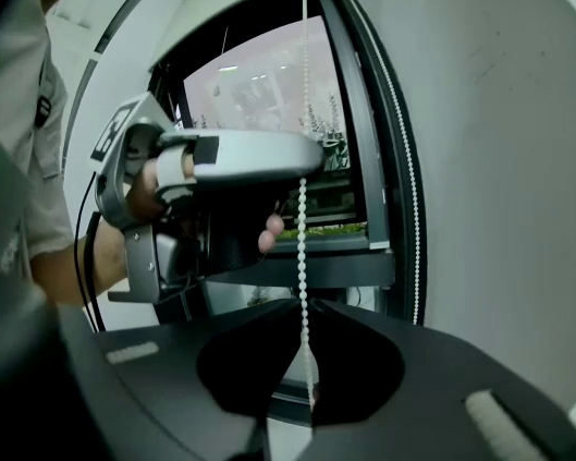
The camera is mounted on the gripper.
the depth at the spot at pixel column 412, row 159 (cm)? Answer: 17.8 centimetres
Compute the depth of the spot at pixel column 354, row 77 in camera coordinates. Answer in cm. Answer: 22.1 centimetres
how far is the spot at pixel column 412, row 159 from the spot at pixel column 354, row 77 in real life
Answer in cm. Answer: 19.9 centimetres
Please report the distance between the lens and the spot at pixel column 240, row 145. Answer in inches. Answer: 3.4 inches
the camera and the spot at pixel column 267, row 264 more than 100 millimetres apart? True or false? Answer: true
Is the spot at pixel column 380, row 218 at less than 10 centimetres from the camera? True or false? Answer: false
